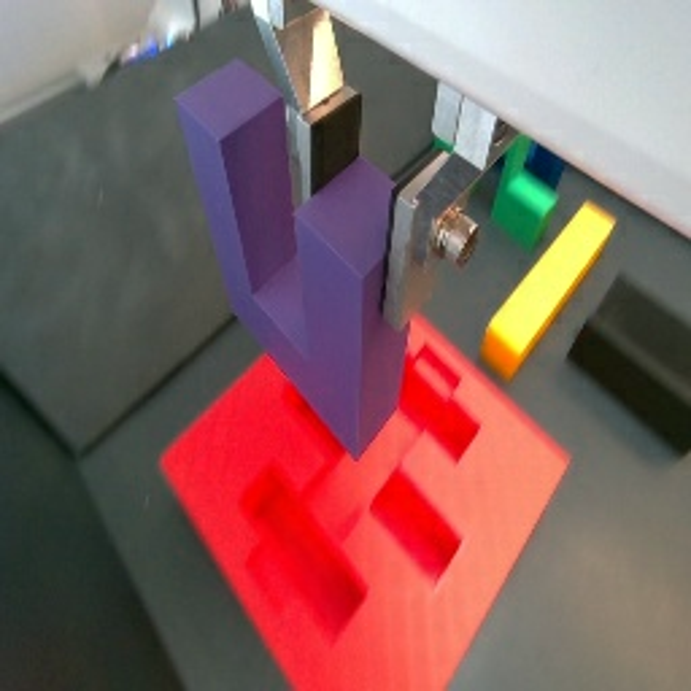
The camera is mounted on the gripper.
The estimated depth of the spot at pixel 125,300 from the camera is 401 mm.
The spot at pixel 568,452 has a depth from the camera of 391 mm.
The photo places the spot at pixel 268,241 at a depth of 199 mm.
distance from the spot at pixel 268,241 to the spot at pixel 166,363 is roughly 269 mm
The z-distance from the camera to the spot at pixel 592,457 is 388 mm.
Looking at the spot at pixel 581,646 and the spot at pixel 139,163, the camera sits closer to the spot at pixel 581,646.
